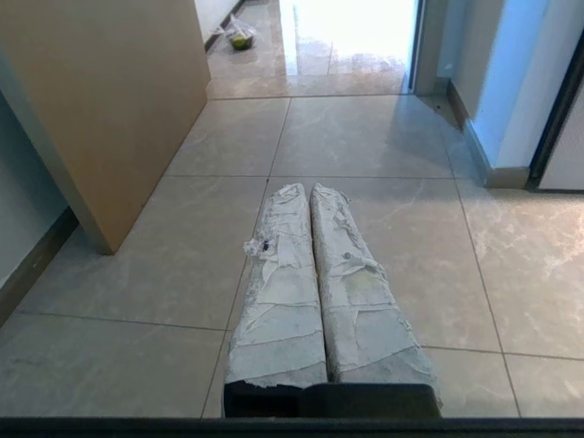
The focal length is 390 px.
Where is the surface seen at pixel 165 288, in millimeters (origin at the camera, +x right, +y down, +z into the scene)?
(-340, 186, 1032)

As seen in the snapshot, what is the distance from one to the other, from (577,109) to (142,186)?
1.247 metres

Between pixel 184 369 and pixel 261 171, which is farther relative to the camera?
pixel 261 171

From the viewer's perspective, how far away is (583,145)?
1079 mm

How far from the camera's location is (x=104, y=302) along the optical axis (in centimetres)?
101.0

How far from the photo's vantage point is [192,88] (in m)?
1.674

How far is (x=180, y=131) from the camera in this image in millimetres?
1564

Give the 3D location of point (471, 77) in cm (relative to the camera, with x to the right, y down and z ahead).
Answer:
(63.5, -50.5, 143.8)

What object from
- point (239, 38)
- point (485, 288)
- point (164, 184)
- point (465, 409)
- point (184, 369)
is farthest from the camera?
point (239, 38)

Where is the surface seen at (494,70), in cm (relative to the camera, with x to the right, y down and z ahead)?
(60.4, -44.3, 120.8)

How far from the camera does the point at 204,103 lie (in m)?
1.810

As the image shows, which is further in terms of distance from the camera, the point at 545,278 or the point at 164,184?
the point at 164,184

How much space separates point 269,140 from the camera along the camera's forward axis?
155.1cm

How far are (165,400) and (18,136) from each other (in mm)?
803

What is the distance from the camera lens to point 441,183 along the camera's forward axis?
1275 mm

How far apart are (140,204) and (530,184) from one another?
120.7 centimetres

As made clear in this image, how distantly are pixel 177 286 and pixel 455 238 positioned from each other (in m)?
0.761

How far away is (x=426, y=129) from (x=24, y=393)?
1485 millimetres

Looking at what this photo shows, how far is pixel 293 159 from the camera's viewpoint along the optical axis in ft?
4.730

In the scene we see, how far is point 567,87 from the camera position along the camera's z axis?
1.004 meters

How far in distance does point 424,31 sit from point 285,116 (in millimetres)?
635

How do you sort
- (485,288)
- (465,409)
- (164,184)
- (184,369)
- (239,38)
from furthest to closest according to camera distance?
(239,38) > (164,184) > (485,288) > (184,369) > (465,409)

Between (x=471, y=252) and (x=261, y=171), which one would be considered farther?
(x=261, y=171)
